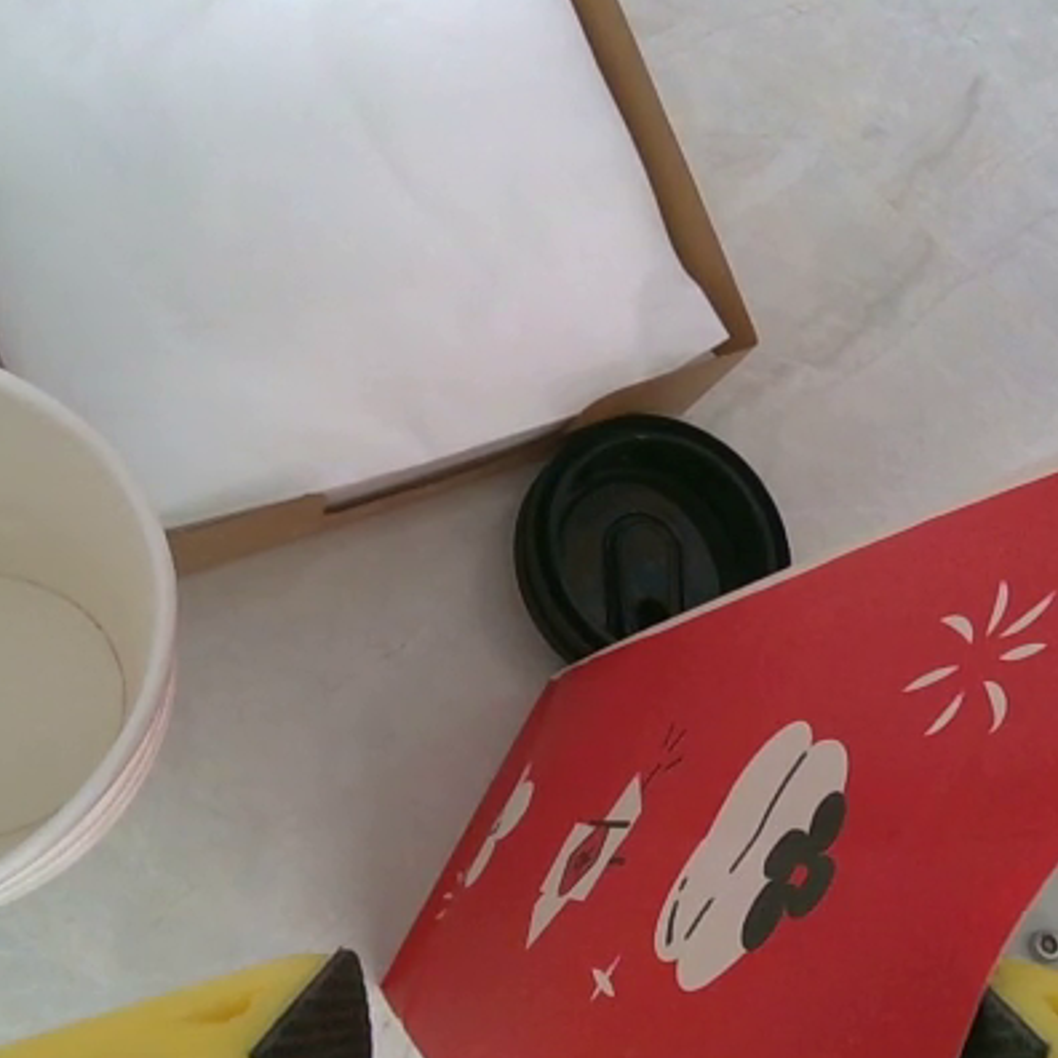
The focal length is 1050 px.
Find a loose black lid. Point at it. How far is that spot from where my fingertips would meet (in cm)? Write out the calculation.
Where the fingertips would meet: at (651, 1012), depth ≈ 9.3 cm
Loose black lid: at (653, 533), depth ≈ 35.0 cm
Ahead = object depth - fingertip depth = 35.0 - 9.3 = 25.7 cm
Right of the fingertips ≈ 0.3 cm
Down from the fingertips ≈ -6.2 cm
Total distance = sqrt(ahead^2 + right^2 + down^2) = sqrt(25.7^2 + 0.3^2 + (-6.2)^2) = 26.4 cm
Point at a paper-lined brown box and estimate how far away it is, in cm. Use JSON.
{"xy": [284, 212], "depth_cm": 30.0}
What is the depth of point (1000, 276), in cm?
45.7
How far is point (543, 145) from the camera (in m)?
0.334
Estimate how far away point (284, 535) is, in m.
0.307
